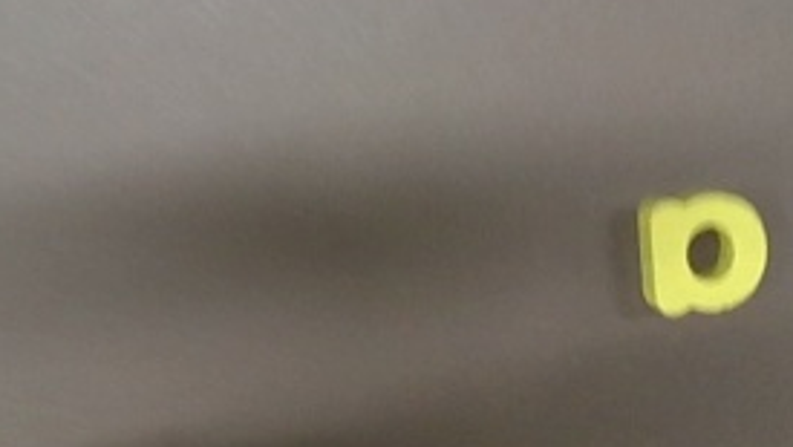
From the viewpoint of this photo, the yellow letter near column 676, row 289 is 23.7cm away.
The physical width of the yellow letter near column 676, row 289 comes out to 2.7cm.
